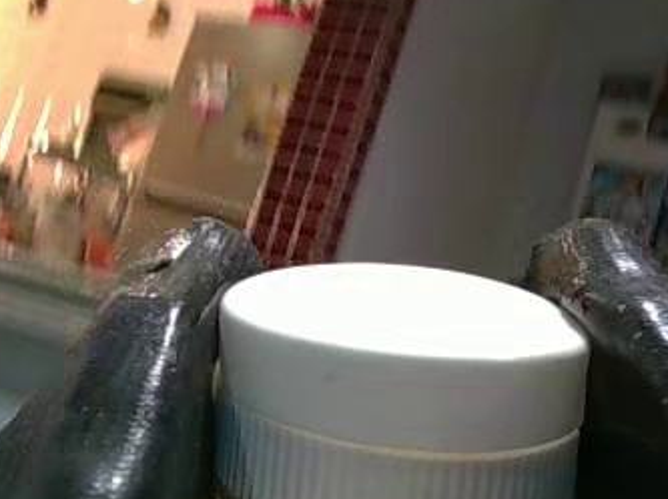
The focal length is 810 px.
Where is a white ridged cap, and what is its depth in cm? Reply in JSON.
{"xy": [404, 403], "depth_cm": 6.4}
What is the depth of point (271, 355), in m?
0.068
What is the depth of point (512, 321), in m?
0.075
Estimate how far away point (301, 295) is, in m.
0.080
